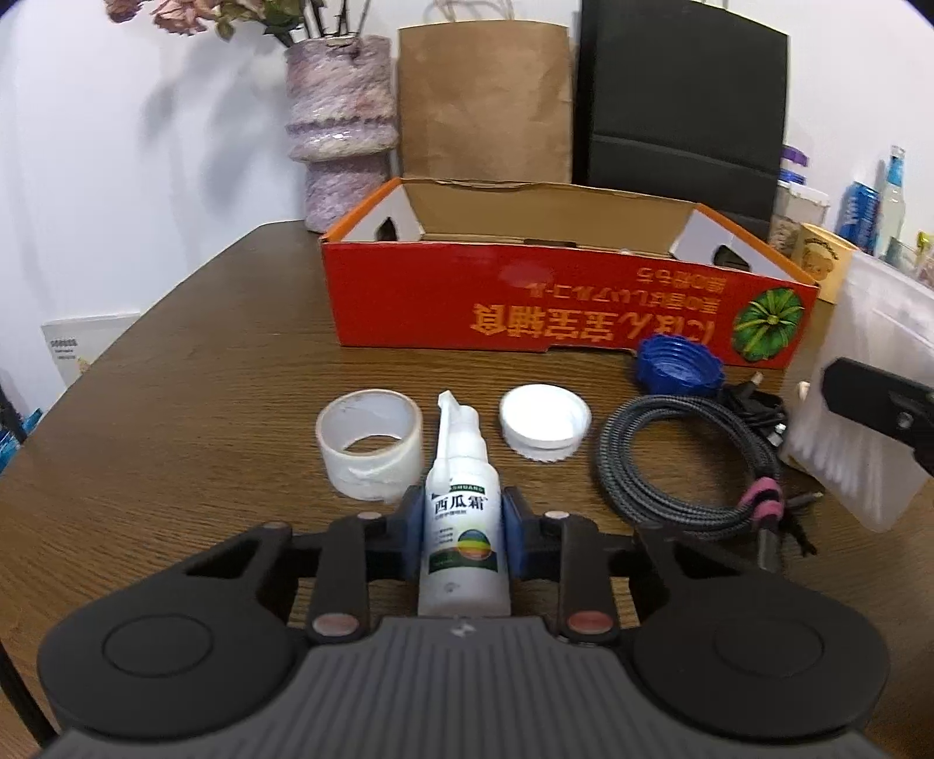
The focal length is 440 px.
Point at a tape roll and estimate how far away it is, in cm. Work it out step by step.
Position in the image: (374, 475)
Edges: (319, 447), (421, 444)
Apparent size = sqrt((421 - 319)^2 + (447 - 444)^2) = 102 px
Real size: about 4.1 cm
Distance = focal length * real size / apparent size = 440 * 4.1 / 102 = 17.7 cm
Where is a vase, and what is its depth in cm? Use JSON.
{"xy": [342, 130], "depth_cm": 40.1}
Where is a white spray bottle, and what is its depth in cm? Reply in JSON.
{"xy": [465, 573], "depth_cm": 11.2}
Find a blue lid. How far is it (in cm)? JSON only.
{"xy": [672, 365], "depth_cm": 23.6}
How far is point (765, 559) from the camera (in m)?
0.125
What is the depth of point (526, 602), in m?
0.139
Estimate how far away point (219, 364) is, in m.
0.261
